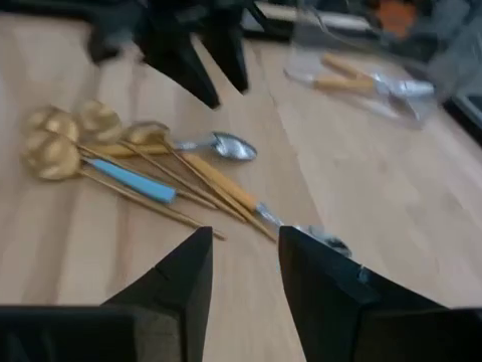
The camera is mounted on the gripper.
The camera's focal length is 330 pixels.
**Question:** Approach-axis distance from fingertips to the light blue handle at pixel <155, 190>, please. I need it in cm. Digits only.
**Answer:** 18.5

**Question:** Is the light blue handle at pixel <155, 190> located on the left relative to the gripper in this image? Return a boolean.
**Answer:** True

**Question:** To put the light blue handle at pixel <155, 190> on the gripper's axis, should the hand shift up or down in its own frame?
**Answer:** down

